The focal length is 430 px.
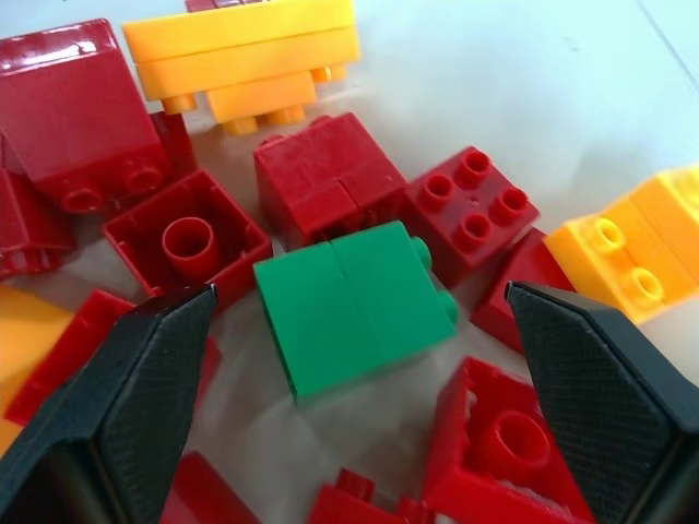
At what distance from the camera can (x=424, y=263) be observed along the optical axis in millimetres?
111

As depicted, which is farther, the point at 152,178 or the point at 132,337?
the point at 152,178

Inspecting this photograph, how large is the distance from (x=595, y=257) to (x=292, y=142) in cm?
8.9

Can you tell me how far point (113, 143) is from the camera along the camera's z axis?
0.104 m

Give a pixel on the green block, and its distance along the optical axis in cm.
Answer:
(353, 305), 10.0 cm

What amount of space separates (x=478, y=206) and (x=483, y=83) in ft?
0.238

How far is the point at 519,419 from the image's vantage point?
95mm

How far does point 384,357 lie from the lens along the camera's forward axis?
3.74 inches

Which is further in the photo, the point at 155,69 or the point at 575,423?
the point at 155,69

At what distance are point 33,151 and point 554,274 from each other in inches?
5.44

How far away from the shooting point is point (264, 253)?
0.116 m

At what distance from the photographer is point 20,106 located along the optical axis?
0.324ft

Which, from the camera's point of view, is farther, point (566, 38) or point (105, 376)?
point (566, 38)

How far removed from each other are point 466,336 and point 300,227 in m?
0.058

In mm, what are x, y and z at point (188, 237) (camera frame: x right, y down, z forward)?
(-42, -7, 117)

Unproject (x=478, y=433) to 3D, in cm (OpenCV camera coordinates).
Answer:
(3.1, 3.9, 9.8)

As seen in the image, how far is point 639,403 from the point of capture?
0.061 m

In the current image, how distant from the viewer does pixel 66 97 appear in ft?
0.331
